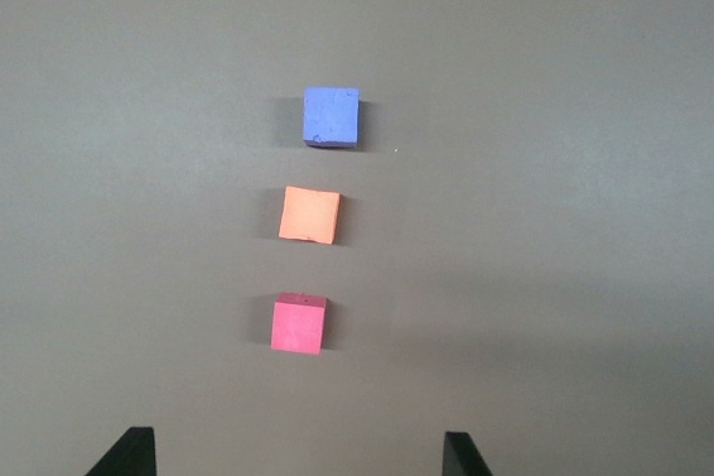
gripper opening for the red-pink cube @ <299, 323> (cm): 6
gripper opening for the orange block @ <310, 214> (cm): 6
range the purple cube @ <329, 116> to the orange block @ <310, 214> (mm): 112
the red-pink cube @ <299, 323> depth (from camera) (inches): 23
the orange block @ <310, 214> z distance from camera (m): 0.57
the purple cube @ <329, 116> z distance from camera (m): 0.55
